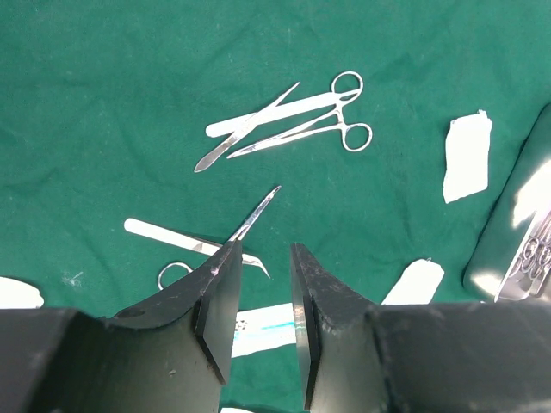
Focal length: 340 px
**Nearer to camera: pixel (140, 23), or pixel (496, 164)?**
Pixel (140, 23) is closest.

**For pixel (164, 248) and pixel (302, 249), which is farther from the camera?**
Pixel (164, 248) sits farther back.

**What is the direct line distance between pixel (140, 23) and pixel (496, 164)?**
About 34.5 centimeters.

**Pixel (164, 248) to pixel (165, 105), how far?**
That's roughly 10.6 centimeters.

